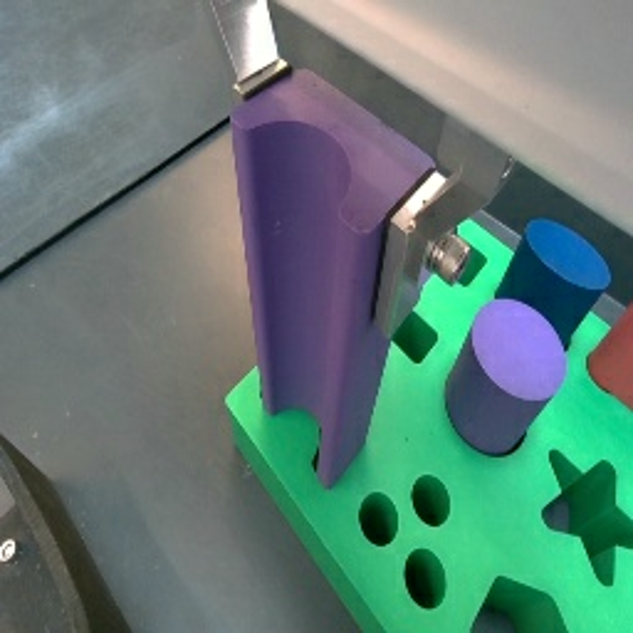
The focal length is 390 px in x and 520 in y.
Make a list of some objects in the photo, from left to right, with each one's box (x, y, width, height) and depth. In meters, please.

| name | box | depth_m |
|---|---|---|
| green shape sorting board | [227, 220, 406, 413] | 0.211 |
| purple cylinder | [445, 299, 121, 156] | 0.202 |
| blue cylinder | [497, 220, 114, 129] | 0.234 |

